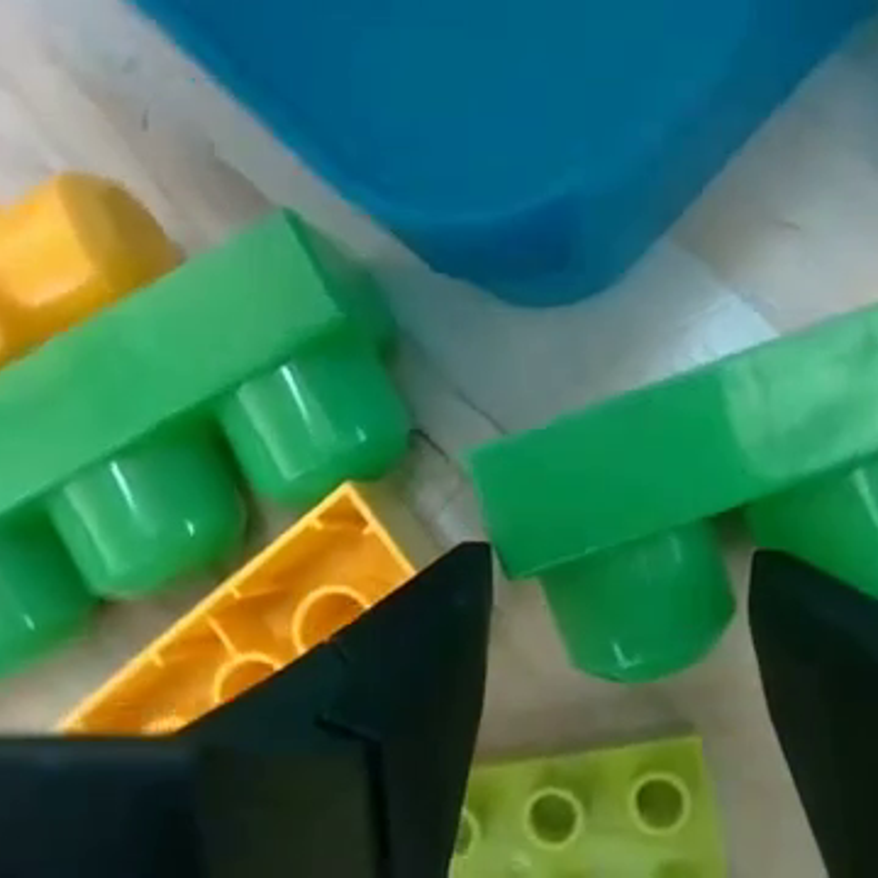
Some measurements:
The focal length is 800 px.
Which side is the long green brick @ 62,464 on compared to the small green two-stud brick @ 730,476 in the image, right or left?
left
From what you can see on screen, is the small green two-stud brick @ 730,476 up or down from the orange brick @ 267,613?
up
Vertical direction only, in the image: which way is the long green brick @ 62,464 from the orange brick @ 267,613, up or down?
up
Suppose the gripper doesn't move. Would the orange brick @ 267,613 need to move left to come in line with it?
nope
